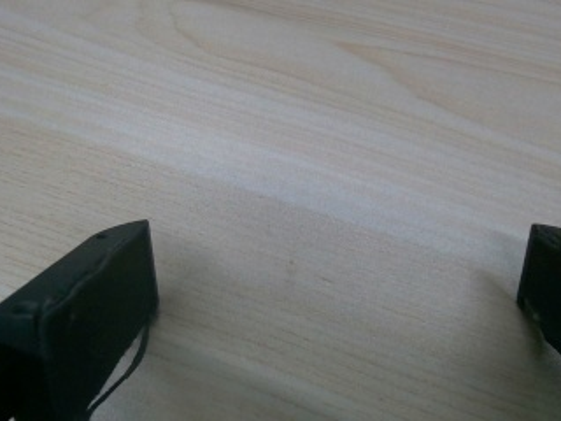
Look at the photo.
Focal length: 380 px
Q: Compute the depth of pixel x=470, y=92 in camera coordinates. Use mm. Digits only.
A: 145
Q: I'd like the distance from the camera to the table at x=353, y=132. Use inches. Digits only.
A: 5.5
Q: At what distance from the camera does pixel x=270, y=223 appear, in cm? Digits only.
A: 12.4
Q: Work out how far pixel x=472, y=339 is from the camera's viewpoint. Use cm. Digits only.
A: 10.5
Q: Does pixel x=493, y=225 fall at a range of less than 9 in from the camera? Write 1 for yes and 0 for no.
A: 1
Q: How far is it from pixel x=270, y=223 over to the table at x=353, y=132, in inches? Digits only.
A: 1.9
